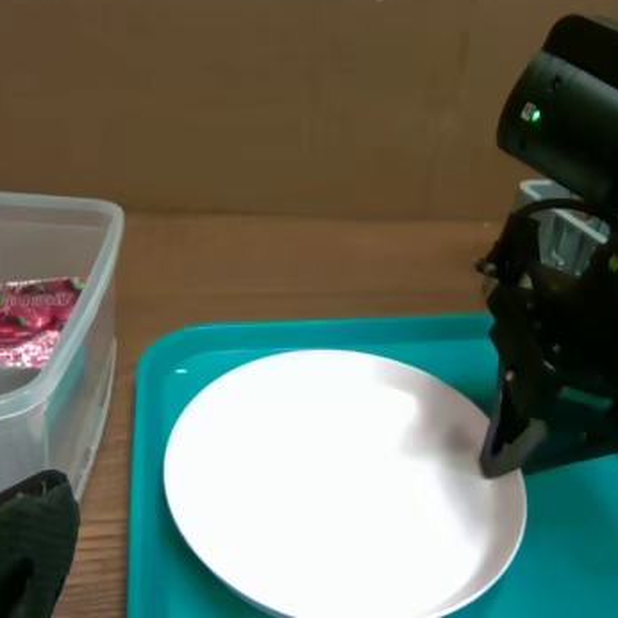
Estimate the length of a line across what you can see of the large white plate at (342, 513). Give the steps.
Physical span ≈ 18.3 cm
Edge pixels: (165, 484), (522, 484)
Span in the image = 522 - 165 = 357 px
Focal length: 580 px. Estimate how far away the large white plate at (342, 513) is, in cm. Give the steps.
Depth = focal length × physical span / span in the image = 580 × 18.3 / 357 = 29.7 cm
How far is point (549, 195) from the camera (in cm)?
52.1
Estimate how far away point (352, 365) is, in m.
0.390
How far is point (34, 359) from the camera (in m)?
0.326
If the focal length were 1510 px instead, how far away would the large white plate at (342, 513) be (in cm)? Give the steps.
Depth = focal length × physical span / span in the image = 1510 × 18.3 / 357 = 77.4 cm
